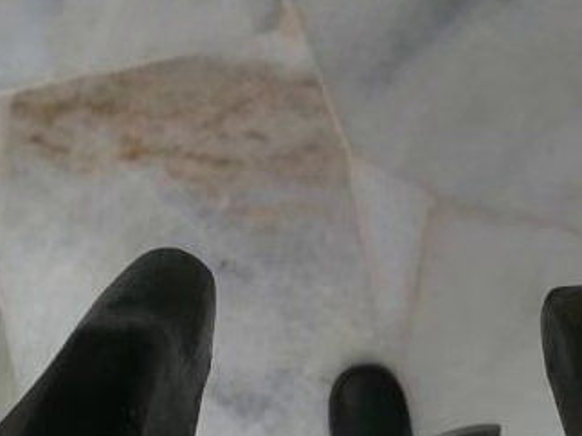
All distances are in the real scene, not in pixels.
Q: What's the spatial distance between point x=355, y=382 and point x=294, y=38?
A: roughly 11.9 inches
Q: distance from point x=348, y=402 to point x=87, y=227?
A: roughly 10.7 inches
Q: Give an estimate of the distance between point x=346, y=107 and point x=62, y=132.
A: roughly 9.7 inches
